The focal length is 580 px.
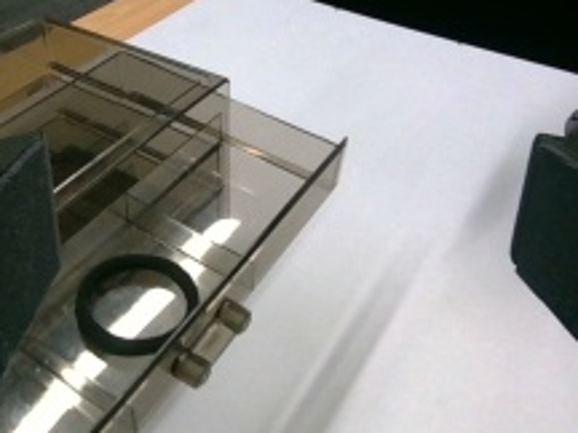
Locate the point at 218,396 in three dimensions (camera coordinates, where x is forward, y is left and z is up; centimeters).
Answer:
(28.1, 3.4, -8.6)

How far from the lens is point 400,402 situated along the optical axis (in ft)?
0.936

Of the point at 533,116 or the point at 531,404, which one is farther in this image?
the point at 533,116

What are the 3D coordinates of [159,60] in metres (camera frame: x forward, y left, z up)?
(0.293, 0.067, 0.081)

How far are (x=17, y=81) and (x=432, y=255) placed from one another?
264 mm

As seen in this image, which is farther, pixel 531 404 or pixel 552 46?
pixel 552 46

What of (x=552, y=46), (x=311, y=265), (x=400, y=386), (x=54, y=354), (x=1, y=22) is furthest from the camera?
(x=1, y=22)

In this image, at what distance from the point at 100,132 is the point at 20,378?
0.148 metres

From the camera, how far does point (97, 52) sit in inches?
12.27

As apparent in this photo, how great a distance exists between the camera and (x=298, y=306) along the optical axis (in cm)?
32.2

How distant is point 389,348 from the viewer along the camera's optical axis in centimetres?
30.6

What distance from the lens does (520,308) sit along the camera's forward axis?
33.0 cm

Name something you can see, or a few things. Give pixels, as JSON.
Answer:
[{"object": "black ring", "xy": [135, 303]}]

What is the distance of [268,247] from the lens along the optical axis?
0.232 meters

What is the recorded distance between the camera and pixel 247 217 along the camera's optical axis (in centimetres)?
31.5

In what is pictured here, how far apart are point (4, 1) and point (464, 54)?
6.622 ft

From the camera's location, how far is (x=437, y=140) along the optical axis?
0.435 m

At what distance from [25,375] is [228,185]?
0.139 meters
